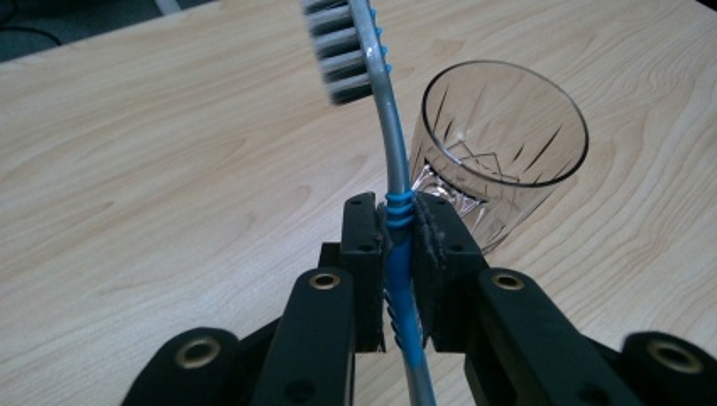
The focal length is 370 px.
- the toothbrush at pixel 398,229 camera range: 0.10 meters.
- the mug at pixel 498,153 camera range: 0.23 meters.
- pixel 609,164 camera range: 0.29 meters.
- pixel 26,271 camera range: 0.22 meters.
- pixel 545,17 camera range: 0.39 meters.
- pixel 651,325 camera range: 0.23 meters.
